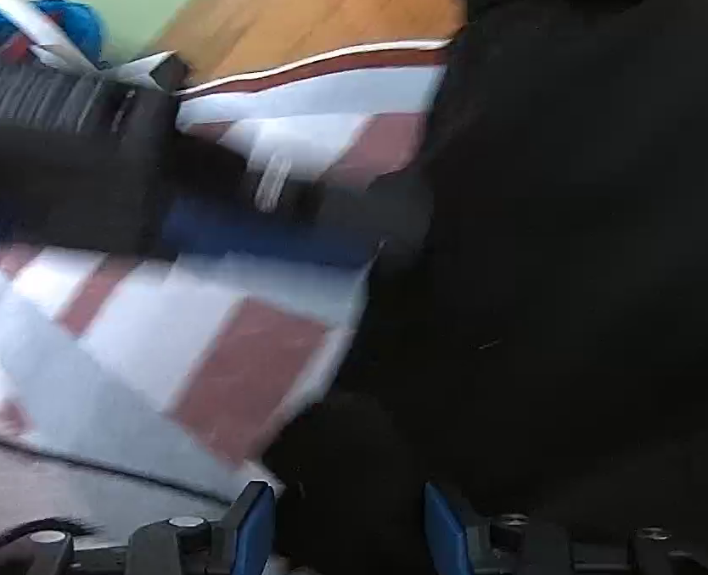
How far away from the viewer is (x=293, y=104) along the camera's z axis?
0.40 metres

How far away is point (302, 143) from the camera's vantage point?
1.189ft

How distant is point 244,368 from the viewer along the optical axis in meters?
0.27

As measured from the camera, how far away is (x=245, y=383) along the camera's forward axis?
10.46 inches

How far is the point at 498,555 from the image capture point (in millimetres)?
92

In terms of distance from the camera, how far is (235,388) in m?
0.27

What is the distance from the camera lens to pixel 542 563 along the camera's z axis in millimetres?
80

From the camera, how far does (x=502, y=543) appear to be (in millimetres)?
95
